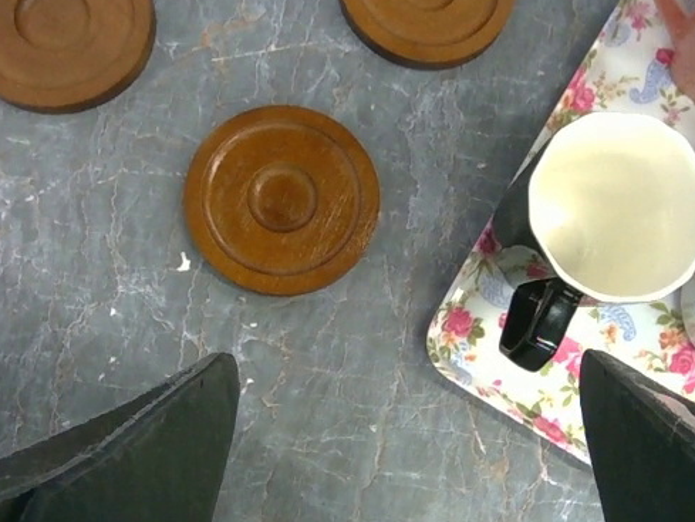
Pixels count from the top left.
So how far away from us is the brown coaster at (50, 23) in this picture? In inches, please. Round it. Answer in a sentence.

The brown coaster at (50, 23) lies at roughly 14 in from the camera.

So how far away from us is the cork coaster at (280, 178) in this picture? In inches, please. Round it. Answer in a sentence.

The cork coaster at (280, 178) lies at roughly 14 in from the camera.

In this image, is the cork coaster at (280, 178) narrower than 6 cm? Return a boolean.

False

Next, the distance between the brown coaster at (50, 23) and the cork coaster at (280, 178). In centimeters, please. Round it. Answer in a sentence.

The brown coaster at (50, 23) and the cork coaster at (280, 178) sit about 16 cm from each other.

